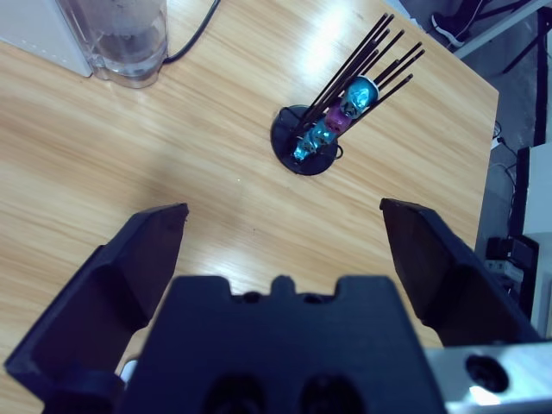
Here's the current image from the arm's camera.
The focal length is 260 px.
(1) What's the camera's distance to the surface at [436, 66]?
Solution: 20 in.
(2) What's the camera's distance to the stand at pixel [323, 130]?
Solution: 12 in.
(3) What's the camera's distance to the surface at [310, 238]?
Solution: 15 in.
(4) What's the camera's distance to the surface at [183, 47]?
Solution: 14 in.
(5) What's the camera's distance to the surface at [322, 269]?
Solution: 15 in.
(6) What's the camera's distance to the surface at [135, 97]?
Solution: 13 in.
